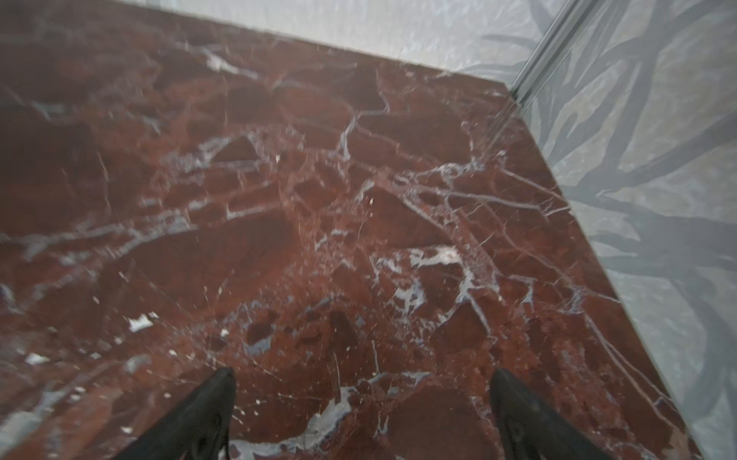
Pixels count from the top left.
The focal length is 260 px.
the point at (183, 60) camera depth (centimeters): 31
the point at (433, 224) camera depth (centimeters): 26
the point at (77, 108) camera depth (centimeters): 25
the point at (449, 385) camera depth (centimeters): 18
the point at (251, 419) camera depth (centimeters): 15
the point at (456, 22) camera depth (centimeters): 41
